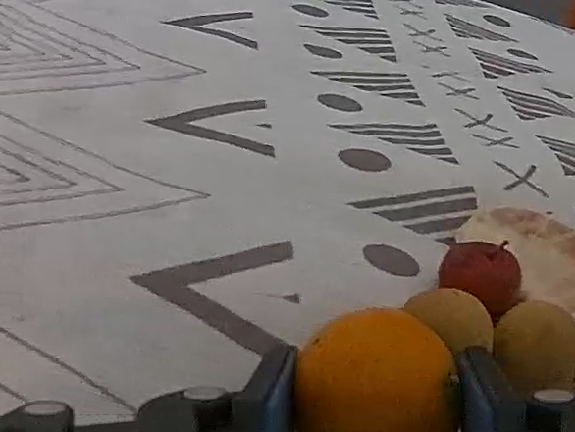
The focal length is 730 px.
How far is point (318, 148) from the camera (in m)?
0.252
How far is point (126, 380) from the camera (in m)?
0.152
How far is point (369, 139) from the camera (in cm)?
26.7
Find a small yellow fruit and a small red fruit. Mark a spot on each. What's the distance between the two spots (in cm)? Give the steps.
Small yellow fruit: at (538, 343), depth ≈ 17.9 cm
Small red fruit: at (478, 268), depth ≈ 20.1 cm
Offset across the image ≈ 2.1 cm
Depth offset = 20.1 - 17.9 = 2.2 cm
Total distance = sqrt(offset across the image^2 + depth offset^2) = sqrt(2.1^2 + 2.2^2) = 3.0 cm
